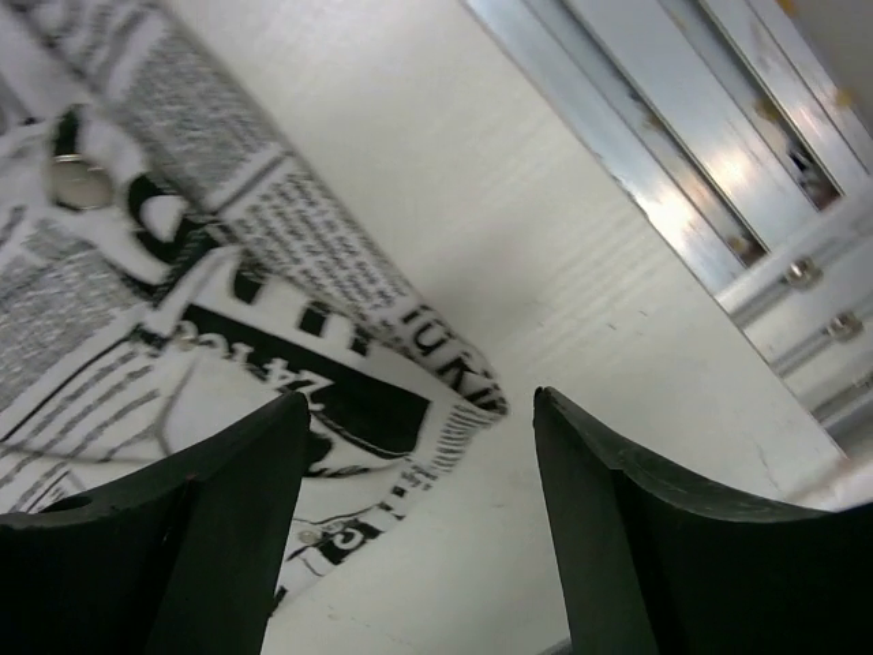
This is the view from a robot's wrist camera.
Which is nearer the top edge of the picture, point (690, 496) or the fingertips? the fingertips
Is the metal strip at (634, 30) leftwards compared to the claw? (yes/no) no
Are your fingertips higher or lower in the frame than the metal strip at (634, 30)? lower
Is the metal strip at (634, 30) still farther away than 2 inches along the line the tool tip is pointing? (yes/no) yes
